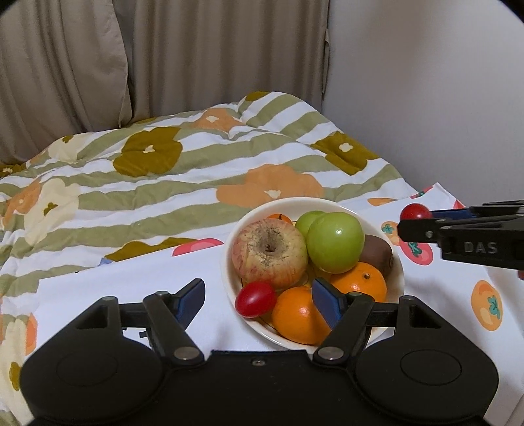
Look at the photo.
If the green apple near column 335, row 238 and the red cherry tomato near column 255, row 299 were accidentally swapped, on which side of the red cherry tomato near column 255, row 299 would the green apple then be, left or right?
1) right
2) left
2)
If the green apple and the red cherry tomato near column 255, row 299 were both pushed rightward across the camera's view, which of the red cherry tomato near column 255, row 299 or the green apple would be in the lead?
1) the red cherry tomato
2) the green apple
2)
